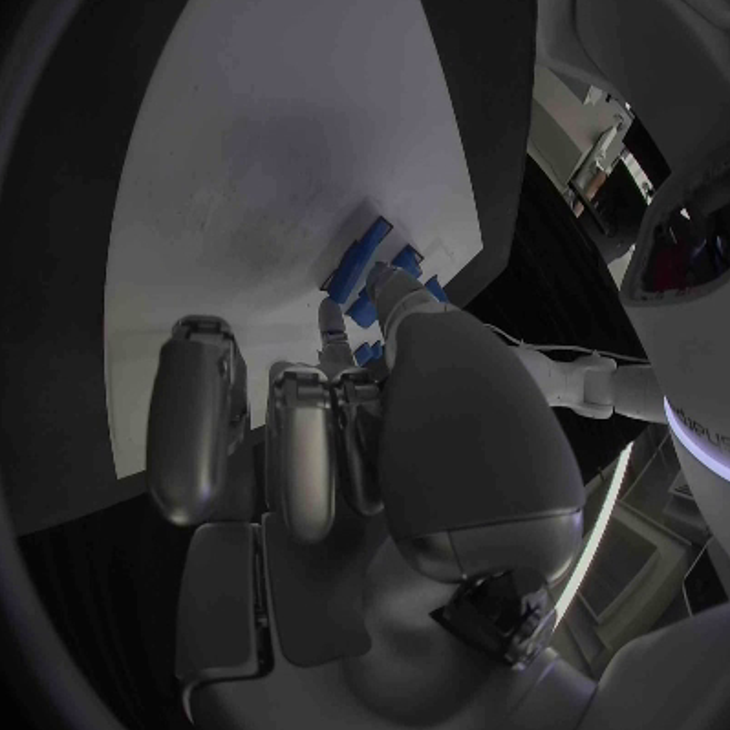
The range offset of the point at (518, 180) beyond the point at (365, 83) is fifteen centimetres.
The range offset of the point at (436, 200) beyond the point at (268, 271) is four centimetres.
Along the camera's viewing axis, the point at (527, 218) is one hundred seventeen centimetres out.
